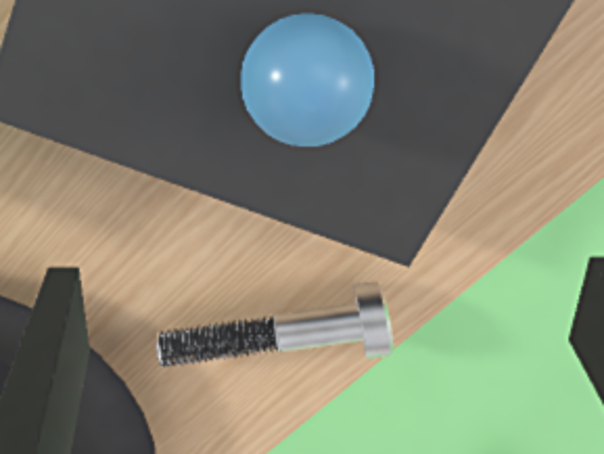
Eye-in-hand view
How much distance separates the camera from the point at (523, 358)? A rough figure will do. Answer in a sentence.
Relative to the camera, the point at (523, 358) sits at a depth of 38 cm.
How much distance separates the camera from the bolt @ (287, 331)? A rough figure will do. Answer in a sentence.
The camera is separated from the bolt @ (287, 331) by 34 cm.
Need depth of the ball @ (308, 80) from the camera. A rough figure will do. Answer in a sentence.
The depth of the ball @ (308, 80) is 22 cm.
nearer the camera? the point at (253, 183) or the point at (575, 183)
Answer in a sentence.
Comparing how far the point at (253, 183) and the point at (575, 183) are from the camera, the nearer is the point at (253, 183).
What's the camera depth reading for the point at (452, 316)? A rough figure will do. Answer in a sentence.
From where the picture was taken, the point at (452, 316) is about 37 cm away.
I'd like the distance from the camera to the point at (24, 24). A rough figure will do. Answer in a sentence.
The estimated depth of the point at (24, 24) from the camera is 24 cm.
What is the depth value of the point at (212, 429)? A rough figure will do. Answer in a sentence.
The camera is separated from the point at (212, 429) by 39 cm.
